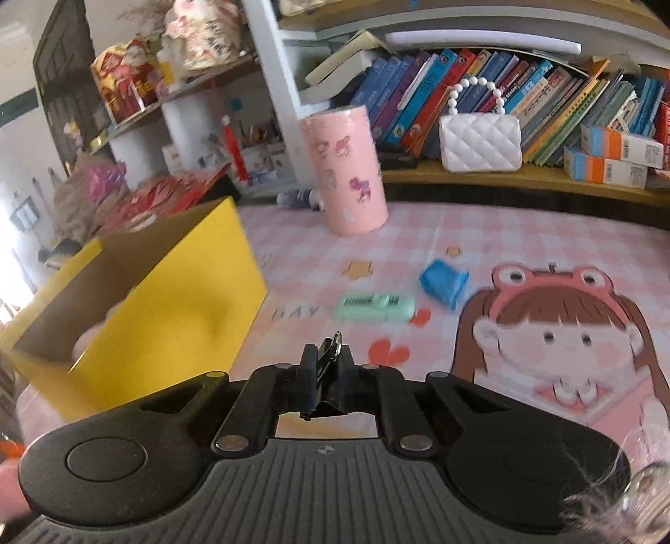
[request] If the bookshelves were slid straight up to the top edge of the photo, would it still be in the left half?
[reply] No
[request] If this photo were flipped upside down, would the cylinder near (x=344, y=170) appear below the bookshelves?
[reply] No
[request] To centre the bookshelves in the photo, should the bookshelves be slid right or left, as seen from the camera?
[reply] Left
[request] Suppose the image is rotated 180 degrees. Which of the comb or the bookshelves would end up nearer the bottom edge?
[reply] The bookshelves
